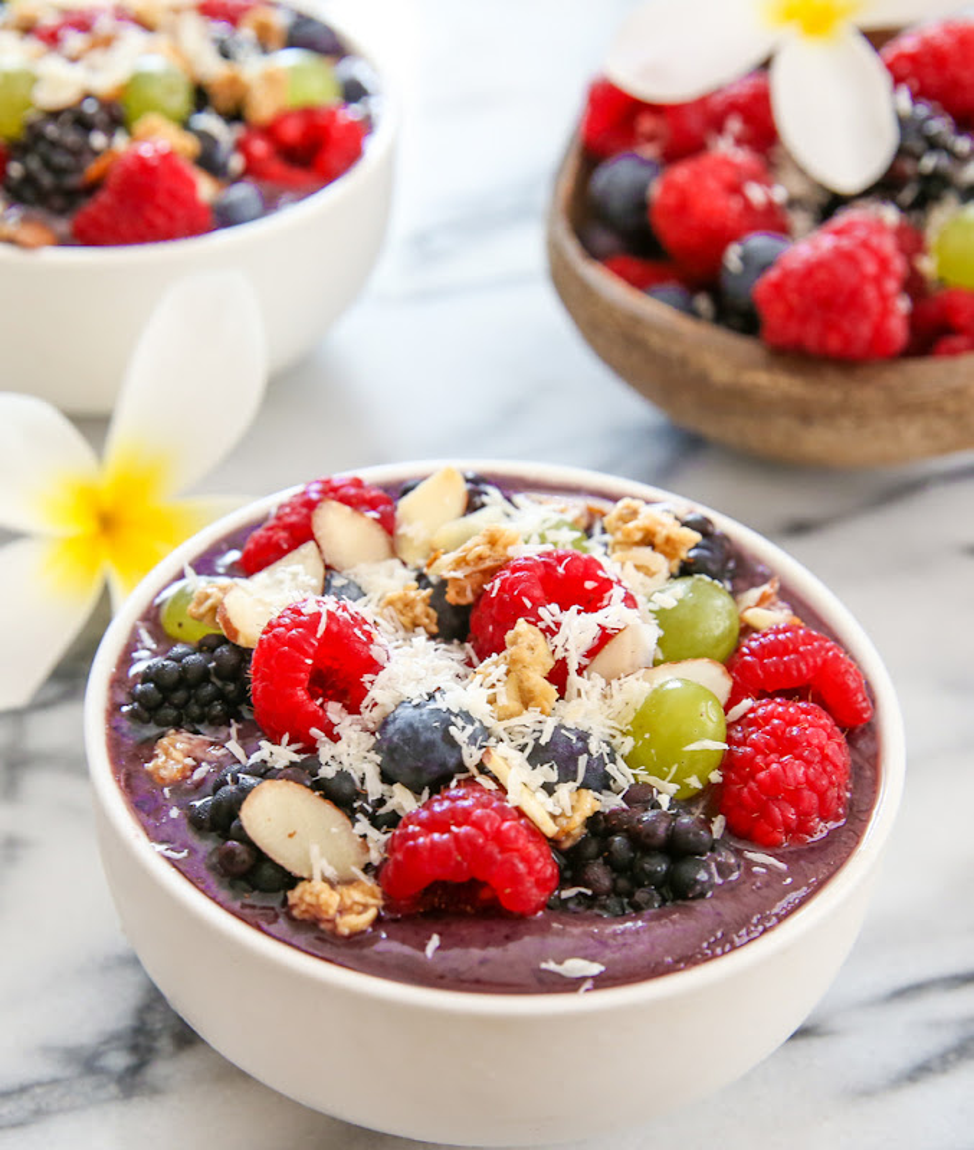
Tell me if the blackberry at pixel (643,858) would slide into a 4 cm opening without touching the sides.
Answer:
Yep
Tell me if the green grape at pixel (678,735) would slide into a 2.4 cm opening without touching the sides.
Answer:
Yep
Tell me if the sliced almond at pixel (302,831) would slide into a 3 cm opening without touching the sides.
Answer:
Yep
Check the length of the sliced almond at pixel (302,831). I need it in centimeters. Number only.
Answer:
1.9
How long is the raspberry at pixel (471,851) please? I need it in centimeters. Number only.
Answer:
2.3
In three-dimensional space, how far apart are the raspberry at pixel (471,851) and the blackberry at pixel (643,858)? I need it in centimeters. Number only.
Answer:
2.6
